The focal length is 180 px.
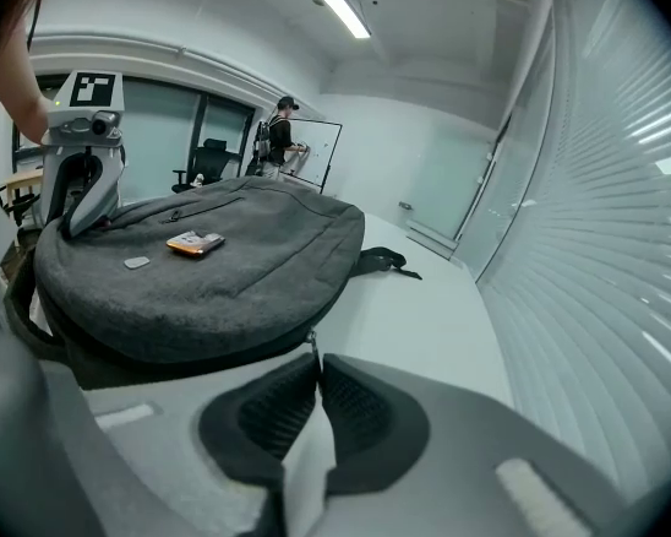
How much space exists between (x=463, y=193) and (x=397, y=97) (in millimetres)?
1844

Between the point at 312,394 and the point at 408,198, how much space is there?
2919 millimetres

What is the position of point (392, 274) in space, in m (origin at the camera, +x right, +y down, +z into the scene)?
(0.123, 0.012, 0.390)

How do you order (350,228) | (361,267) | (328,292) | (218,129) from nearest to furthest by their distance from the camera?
(328,292)
(350,228)
(361,267)
(218,129)

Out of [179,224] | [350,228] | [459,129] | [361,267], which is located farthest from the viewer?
[459,129]

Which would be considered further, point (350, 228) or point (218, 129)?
point (218, 129)

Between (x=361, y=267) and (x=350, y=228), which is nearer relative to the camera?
(x=350, y=228)

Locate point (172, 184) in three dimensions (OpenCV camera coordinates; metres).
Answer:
(-2.527, -1.306, 2.087)

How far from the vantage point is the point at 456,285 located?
0.490m

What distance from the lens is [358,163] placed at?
2.825 meters

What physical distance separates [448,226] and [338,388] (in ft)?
9.316

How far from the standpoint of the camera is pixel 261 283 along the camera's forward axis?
0.497ft

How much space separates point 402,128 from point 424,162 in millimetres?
663

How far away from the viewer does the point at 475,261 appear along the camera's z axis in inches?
31.15

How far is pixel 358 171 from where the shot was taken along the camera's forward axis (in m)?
2.850

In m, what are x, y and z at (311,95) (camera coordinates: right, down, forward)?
(-0.397, -3.297, 2.685)

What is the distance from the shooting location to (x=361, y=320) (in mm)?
224

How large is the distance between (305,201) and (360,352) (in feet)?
0.906

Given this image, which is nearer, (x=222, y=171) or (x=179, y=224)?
(x=179, y=224)

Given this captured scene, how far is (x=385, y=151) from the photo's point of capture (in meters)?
2.565

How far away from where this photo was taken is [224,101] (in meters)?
1.995

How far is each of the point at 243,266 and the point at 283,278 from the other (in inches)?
1.70

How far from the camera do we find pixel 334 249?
0.764 ft
